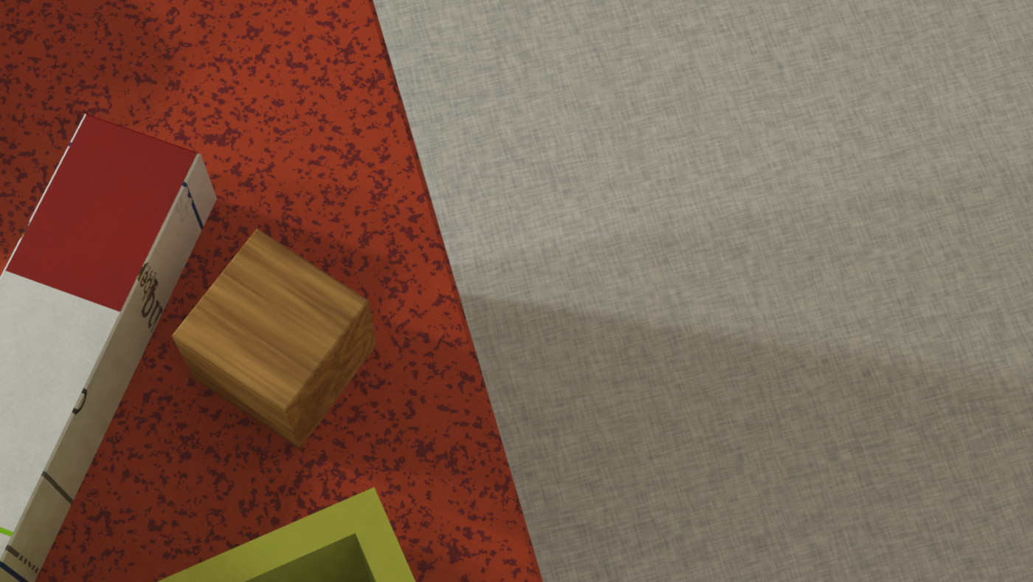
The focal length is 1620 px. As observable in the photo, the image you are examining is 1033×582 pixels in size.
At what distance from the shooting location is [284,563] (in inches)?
17.84

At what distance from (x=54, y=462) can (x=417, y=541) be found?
0.389 feet

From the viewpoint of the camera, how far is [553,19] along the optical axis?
1.630 metres

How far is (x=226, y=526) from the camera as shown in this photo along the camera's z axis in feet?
1.746

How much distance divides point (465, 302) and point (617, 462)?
8.17 inches

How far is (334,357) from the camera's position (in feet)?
1.694

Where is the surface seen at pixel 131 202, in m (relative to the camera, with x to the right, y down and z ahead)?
(-0.126, -0.029, 0.532)

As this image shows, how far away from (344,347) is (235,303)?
37 mm

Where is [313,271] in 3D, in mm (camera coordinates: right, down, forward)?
(-65, -6, 518)

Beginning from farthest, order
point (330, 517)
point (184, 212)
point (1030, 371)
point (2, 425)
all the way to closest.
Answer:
point (1030, 371), point (184, 212), point (2, 425), point (330, 517)

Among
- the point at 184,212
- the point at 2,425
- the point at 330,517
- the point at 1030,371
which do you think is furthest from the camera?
the point at 1030,371

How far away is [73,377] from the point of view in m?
0.510

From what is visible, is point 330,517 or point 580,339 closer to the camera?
point 330,517

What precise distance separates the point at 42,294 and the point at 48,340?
0.016 meters

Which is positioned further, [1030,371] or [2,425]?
[1030,371]

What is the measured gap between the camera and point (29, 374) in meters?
0.510

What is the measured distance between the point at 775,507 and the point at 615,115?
1.362ft

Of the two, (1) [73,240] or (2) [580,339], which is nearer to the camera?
(1) [73,240]

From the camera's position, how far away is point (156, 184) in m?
0.534

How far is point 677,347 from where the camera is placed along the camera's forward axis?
1.508 metres

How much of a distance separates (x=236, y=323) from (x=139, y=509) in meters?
0.075

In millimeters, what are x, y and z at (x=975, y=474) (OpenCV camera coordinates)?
(418, 167, 1471)

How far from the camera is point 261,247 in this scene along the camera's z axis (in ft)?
1.706
